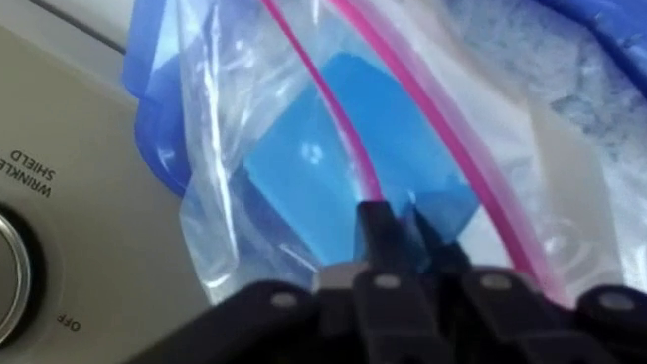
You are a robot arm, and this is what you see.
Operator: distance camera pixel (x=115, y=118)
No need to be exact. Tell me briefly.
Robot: That's 13 inches.
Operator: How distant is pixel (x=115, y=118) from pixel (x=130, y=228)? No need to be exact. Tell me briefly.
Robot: ~2 inches
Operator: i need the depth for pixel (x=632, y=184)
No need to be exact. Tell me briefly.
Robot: About 9 inches.
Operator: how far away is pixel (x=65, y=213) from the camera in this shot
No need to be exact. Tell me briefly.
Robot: 12 inches, roughly.
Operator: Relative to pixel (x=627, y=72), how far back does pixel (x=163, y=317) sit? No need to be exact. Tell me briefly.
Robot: About 3 inches further away.
